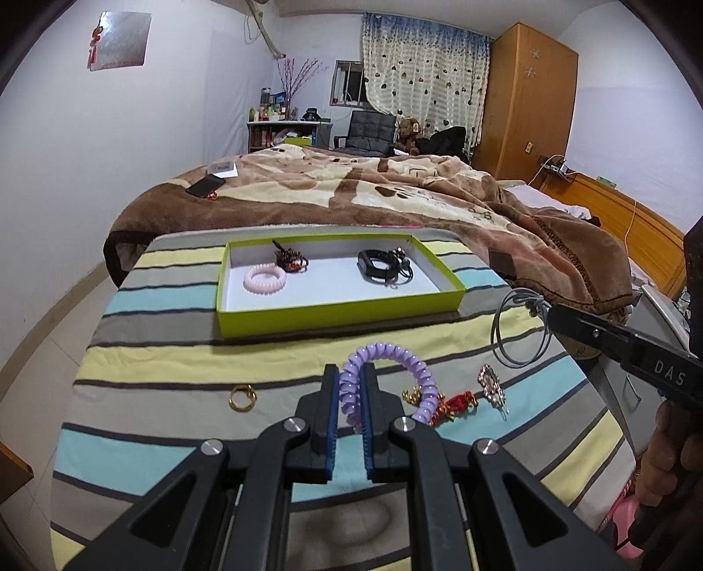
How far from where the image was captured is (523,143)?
55.91 inches

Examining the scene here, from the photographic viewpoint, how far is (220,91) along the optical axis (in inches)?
58.31

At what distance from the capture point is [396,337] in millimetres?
270

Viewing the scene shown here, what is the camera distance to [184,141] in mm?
1368

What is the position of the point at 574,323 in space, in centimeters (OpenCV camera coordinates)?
(13.9, 1.3, 12.2)

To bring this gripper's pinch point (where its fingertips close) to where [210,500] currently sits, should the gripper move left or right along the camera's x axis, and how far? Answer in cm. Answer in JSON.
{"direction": "left", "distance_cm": 3.4}

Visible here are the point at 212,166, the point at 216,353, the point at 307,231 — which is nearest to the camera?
the point at 216,353

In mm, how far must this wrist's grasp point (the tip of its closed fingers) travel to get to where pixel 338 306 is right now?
128

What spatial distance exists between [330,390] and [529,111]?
2266 millimetres

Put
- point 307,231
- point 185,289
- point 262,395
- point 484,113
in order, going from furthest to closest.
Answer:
point 484,113 > point 307,231 > point 185,289 > point 262,395

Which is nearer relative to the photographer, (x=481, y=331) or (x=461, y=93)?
(x=481, y=331)

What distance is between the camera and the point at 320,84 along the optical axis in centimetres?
209.2

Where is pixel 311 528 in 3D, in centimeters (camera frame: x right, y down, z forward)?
(-2.3, 14.1, 12.3)

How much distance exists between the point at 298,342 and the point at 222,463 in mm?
191

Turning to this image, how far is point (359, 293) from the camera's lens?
0.323 meters

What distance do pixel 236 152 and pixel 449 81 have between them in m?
2.159

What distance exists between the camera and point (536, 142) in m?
1.373

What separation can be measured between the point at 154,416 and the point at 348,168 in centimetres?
117.4

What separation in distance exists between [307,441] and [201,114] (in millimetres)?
2227

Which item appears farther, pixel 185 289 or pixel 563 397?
pixel 185 289

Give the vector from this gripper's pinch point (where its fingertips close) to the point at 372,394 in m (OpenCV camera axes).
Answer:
(0.009, 0.000, -0.034)

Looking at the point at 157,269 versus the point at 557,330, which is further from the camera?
the point at 157,269

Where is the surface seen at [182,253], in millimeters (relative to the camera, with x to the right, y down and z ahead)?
(-255, -74, 356)

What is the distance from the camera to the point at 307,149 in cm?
152.4

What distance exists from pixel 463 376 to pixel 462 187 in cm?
118.3

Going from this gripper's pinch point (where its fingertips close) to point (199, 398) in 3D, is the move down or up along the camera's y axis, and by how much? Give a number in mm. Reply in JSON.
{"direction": "down", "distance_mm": 44}

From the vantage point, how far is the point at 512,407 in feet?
0.689
